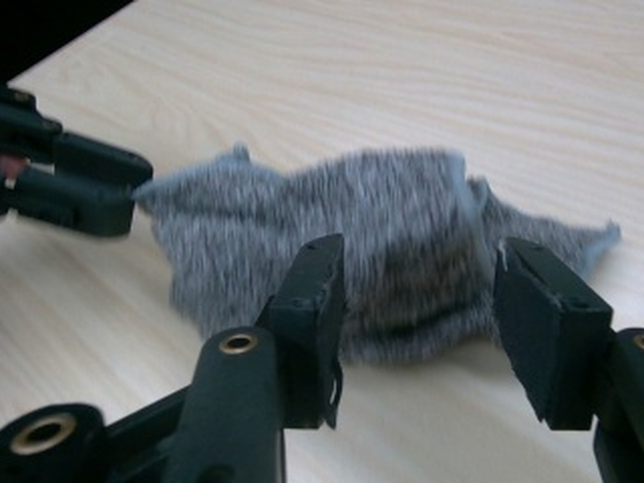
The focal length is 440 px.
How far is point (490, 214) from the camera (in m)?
0.194
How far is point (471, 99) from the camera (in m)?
0.284
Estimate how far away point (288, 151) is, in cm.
28.4
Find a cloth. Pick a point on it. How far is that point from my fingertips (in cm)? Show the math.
Where the fingertips would meet: at (418, 266), depth ≈ 11.2 cm
Cloth: at (361, 224), depth ≈ 16.4 cm
Ahead = object depth - fingertip depth = 16.4 - 11.2 = 5.2 cm
Right of the fingertips ≈ -1.7 cm
Down from the fingertips ≈ -1.3 cm
Total distance = √(ahead² + right² + down²) = √(5.2² + (-1.7)² + (-1.3)²) = 5.6 cm
